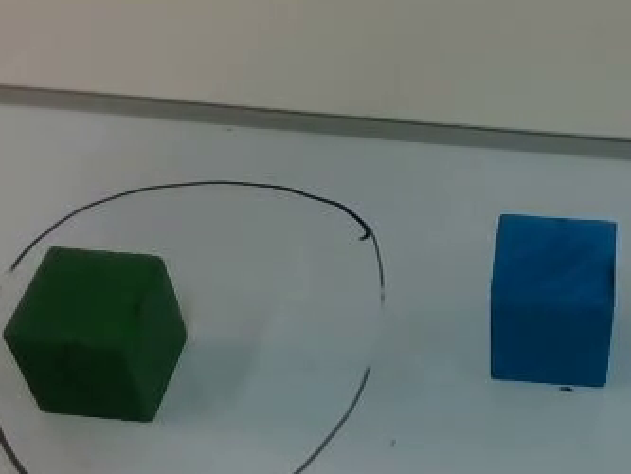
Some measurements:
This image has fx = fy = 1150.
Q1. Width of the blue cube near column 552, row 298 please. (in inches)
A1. approximately 1.9 in

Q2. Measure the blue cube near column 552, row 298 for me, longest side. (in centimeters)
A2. approximately 6.9 cm

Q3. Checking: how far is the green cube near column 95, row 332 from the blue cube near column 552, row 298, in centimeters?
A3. approximately 17.5 cm

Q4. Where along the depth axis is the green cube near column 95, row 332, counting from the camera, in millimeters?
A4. approximately 442 mm

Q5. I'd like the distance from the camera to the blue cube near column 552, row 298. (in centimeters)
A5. approximately 44.4 cm

